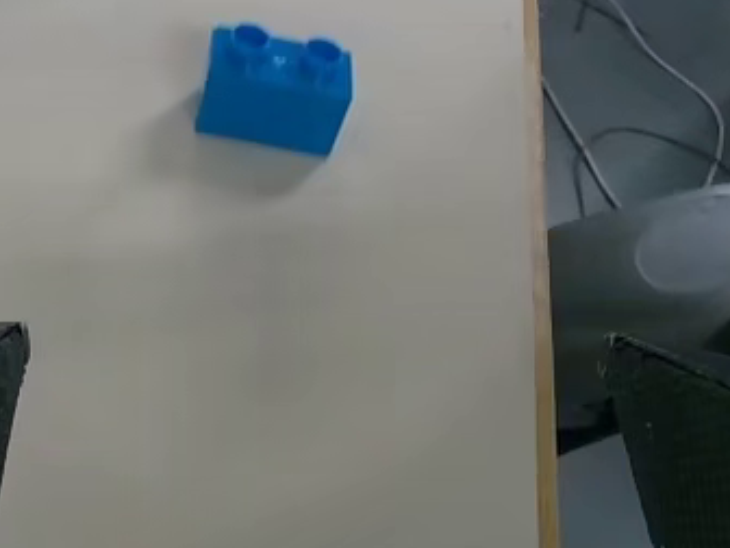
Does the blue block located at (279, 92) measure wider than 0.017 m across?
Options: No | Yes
Yes
